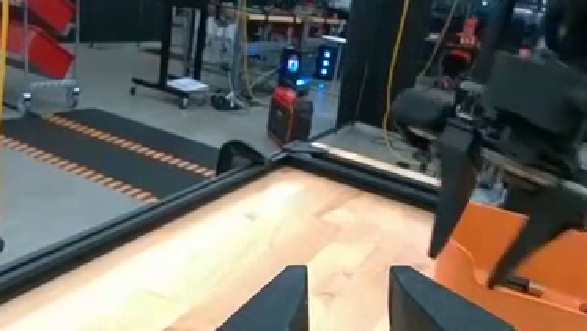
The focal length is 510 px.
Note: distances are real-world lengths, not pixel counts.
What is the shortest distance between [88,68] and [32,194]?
3175 millimetres

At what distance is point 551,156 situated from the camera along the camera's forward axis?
1.009 ft

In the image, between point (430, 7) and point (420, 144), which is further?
point (430, 7)

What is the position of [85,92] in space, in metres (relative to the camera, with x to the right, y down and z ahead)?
(-1.769, -0.619, 4.447)

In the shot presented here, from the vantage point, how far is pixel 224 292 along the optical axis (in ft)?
1.55

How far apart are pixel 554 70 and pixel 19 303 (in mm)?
421

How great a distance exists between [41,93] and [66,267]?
3.87m

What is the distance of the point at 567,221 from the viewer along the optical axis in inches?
12.07

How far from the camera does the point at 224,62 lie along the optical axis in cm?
508.7

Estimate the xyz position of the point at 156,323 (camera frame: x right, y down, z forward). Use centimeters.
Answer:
(-11.2, 13.0, 41.3)

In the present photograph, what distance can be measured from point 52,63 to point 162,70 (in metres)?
1.15

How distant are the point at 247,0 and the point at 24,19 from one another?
5.952 feet

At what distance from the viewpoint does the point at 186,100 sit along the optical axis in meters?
4.56

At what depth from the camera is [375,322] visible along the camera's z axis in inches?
18.38

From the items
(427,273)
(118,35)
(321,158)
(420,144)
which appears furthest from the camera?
(118,35)

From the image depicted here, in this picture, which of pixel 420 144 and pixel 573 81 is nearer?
pixel 573 81

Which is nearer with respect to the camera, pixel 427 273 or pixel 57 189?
pixel 427 273

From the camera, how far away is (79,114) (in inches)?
150.82

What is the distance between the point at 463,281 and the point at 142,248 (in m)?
0.32

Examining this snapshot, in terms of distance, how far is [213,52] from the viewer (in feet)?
16.92

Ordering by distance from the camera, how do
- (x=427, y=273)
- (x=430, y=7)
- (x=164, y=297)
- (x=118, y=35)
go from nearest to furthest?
(x=164, y=297), (x=427, y=273), (x=430, y=7), (x=118, y=35)

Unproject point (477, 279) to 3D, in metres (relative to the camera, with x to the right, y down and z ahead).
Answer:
(0.173, 0.107, 0.467)

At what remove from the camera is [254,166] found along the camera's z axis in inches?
31.32
